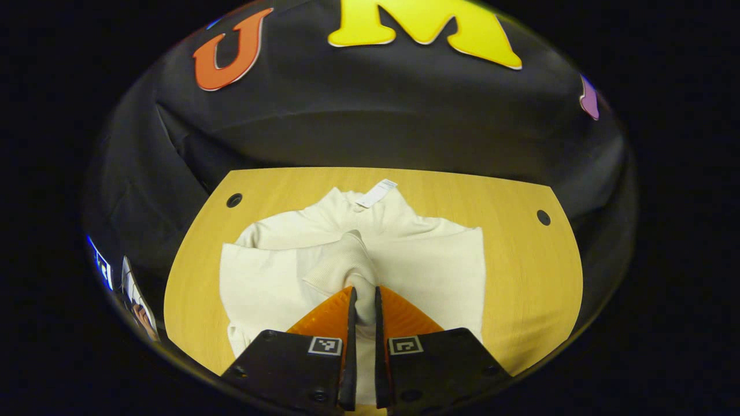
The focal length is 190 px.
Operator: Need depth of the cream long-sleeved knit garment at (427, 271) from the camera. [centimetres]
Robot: ~27.9 centimetres
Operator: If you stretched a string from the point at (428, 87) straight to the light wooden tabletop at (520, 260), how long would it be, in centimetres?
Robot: ~42.6 centimetres
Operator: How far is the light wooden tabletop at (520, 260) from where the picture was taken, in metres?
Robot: ~0.283 metres
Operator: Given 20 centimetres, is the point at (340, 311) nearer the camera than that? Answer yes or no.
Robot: Yes
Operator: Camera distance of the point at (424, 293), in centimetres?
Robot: ~25.4 centimetres
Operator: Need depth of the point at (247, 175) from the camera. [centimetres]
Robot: ~51.2 centimetres
